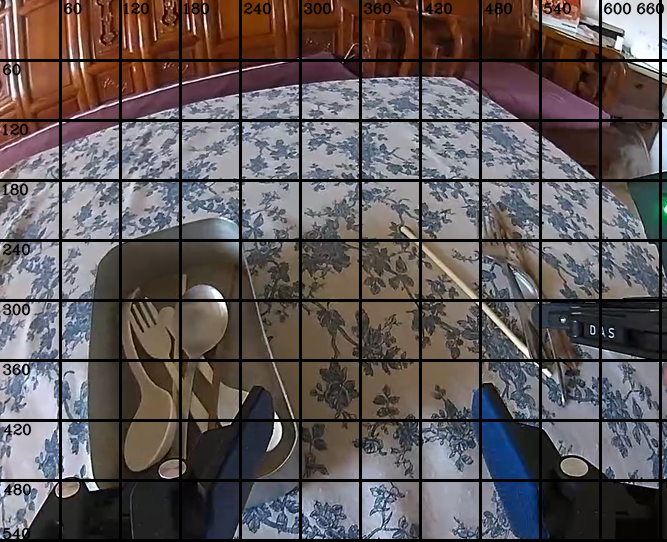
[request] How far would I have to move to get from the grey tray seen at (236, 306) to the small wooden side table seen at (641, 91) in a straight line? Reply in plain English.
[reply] The small wooden side table seen at (641, 91) lies at a distance from the grey tray seen at (236, 306) of about 1.764 metres.
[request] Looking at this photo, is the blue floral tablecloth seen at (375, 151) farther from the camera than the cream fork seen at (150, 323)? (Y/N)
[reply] Y.
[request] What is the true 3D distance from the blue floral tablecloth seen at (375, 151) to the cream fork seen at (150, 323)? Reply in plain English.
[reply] The cream fork seen at (150, 323) lies at a distance from the blue floral tablecloth seen at (375, 151) of about 0.349 metres.
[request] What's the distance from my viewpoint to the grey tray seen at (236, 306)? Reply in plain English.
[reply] Along the camera's viewing axis, the grey tray seen at (236, 306) is 0.308 metres out.
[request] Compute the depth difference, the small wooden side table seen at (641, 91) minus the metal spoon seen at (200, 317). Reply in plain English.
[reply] From the viewpoint, the small wooden side table seen at (641, 91) is farther than the metal spoon seen at (200, 317) by approximately 0.833 metres.
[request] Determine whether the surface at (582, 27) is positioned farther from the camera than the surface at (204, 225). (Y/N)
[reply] Y.
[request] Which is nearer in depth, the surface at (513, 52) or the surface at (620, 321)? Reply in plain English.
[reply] Weighing the surface at (513, 52) against the surface at (620, 321) for camera distance, the nearer is the surface at (620, 321).
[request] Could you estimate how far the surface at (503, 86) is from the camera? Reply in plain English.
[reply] In this image, the depth of the surface at (503, 86) is roughly 0.977 metres.
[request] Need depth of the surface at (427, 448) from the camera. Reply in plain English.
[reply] Along the camera's viewing axis, the surface at (427, 448) is 0.225 metres out.
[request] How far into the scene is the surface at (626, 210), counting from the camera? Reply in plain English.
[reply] The distance from the camera to the surface at (626, 210) is 0.422 metres.
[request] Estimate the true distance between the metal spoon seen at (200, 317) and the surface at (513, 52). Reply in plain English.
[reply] distance from the metal spoon seen at (200, 317) to the surface at (513, 52) is roughly 1.670 metres
